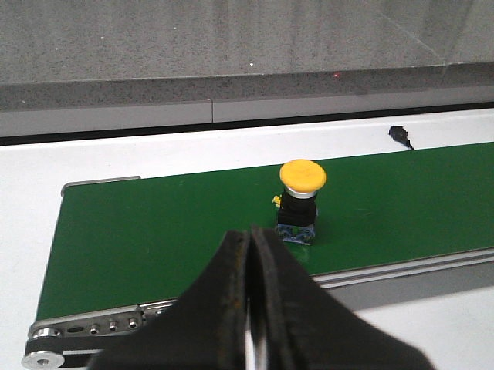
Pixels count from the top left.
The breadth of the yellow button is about 38 mm.
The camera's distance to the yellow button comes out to 313 mm.
